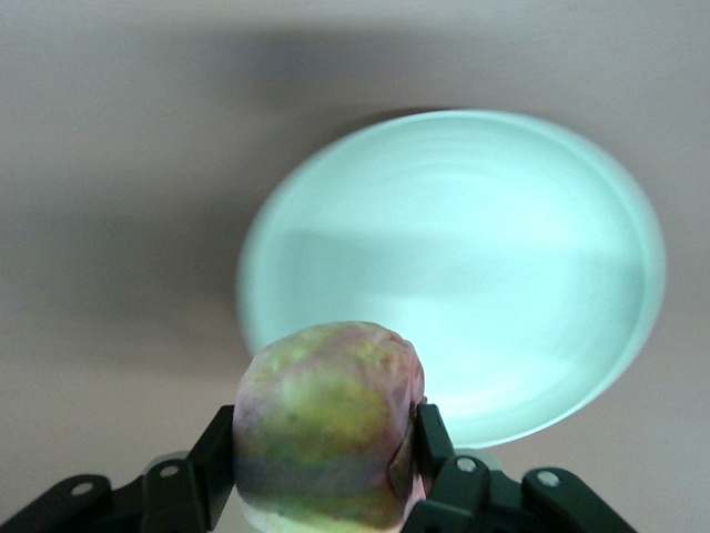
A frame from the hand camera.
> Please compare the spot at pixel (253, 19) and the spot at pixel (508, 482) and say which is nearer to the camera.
the spot at pixel (508, 482)
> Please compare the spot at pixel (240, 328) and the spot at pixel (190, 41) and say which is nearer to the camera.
the spot at pixel (190, 41)
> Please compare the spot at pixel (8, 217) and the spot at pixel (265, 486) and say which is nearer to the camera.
the spot at pixel (265, 486)
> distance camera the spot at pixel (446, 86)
0.206 metres
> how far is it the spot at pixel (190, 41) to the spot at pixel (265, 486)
0.198 metres
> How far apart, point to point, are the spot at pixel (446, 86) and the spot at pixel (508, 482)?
0.172 metres
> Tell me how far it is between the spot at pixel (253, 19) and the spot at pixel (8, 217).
0.196 metres
